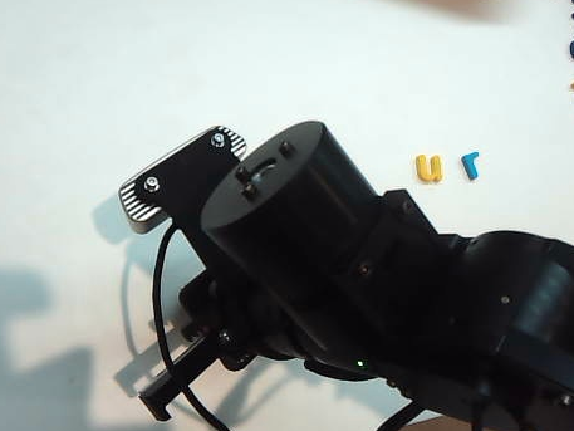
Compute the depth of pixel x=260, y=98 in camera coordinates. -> 46.3 centimeters
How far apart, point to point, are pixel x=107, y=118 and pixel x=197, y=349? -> 20.0 centimeters
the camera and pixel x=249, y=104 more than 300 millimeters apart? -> yes
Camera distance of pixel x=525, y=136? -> 54.6 centimeters
